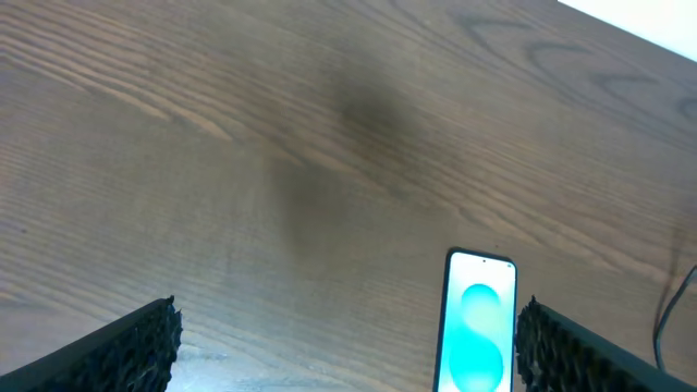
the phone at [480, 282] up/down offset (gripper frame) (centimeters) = 15.7 down
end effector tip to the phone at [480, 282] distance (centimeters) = 28.7
